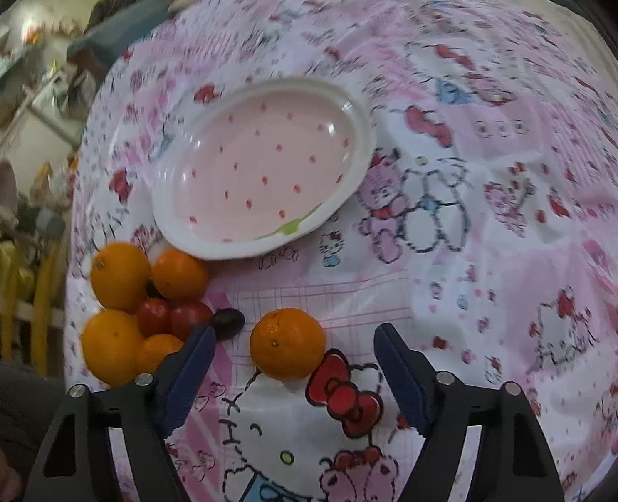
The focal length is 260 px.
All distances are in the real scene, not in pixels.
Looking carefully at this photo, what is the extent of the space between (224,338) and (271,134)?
18.7 cm

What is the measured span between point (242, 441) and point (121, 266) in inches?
6.21

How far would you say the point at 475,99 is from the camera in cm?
18.3

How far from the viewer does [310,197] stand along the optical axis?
0.189 m

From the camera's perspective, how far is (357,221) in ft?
0.551

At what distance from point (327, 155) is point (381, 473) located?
0.227 meters

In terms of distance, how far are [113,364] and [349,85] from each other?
1.073 feet

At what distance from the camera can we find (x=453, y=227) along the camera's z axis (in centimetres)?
15.0

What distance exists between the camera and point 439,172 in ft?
0.542

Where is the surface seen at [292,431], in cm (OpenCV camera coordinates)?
(-0.8, 10.0, 11.7)

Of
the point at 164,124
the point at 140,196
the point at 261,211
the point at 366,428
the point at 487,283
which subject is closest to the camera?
the point at 366,428

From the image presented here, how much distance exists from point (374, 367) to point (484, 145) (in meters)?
0.199

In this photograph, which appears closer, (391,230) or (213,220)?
(391,230)

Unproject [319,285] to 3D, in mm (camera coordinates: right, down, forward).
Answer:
(6, 22, 160)

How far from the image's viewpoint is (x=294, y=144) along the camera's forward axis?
0.710 ft

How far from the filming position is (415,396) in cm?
6.7

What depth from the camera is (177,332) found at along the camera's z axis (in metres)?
0.156

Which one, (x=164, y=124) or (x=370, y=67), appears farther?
(x=164, y=124)

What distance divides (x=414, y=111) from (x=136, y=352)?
0.981 ft

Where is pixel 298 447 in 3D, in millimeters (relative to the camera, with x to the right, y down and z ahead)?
(-4, 109, 112)

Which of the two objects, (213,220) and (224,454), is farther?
(213,220)

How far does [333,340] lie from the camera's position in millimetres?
145

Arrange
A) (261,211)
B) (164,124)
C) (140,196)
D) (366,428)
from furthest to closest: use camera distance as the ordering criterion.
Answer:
(164,124) → (140,196) → (261,211) → (366,428)
